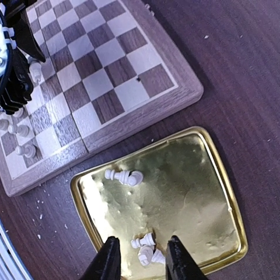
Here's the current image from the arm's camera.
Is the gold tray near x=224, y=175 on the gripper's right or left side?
right
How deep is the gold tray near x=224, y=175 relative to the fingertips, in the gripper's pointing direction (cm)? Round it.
11
